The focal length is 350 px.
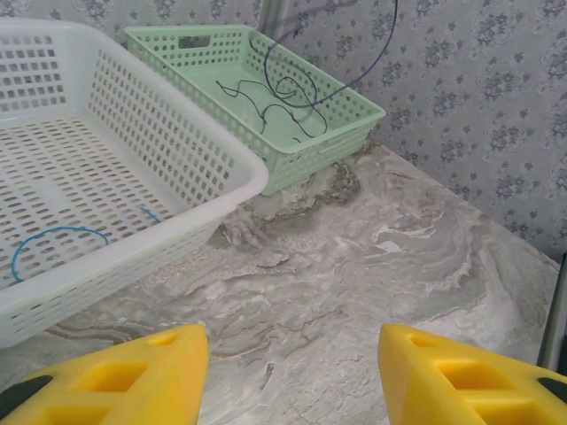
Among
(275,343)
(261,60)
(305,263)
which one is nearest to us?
(275,343)

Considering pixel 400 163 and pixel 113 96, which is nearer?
pixel 113 96

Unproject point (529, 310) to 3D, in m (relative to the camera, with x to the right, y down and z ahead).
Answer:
(0.308, 0.124, 0.438)

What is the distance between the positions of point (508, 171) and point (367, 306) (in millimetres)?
408

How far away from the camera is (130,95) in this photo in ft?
1.307

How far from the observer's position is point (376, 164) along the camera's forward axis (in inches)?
23.15

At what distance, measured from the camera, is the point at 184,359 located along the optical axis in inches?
3.01

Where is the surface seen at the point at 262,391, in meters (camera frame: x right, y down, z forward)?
(-0.020, 0.144, 0.279)

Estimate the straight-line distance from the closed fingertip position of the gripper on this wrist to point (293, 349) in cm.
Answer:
23.7

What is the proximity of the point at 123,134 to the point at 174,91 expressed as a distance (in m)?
0.102

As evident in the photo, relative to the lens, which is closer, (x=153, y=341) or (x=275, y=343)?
(x=153, y=341)

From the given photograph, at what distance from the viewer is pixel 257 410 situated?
0.880 ft

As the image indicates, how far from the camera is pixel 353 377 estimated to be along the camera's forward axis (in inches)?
12.17

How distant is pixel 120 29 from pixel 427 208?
1.855ft

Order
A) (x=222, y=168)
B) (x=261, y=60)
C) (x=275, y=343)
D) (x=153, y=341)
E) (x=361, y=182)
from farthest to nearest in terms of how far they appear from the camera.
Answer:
(x=261, y=60)
(x=361, y=182)
(x=222, y=168)
(x=275, y=343)
(x=153, y=341)

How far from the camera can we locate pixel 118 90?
409 mm

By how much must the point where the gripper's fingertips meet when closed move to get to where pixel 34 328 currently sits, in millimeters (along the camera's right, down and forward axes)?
(-180, 46, 149)

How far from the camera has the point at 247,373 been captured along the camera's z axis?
0.941ft

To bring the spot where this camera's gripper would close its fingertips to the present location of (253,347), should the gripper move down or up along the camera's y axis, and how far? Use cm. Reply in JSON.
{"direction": "down", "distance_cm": 8.3}

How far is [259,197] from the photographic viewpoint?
44.5cm

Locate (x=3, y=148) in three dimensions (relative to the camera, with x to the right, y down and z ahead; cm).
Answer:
(-30.9, -7.0, 37.3)

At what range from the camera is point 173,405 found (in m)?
0.069

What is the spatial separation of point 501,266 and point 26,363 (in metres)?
0.547

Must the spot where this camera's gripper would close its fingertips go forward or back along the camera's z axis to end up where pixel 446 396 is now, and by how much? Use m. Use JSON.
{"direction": "back", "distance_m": 0.035}

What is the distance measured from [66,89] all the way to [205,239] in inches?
11.21

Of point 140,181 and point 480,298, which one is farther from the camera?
point 480,298

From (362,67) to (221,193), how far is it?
0.488 m
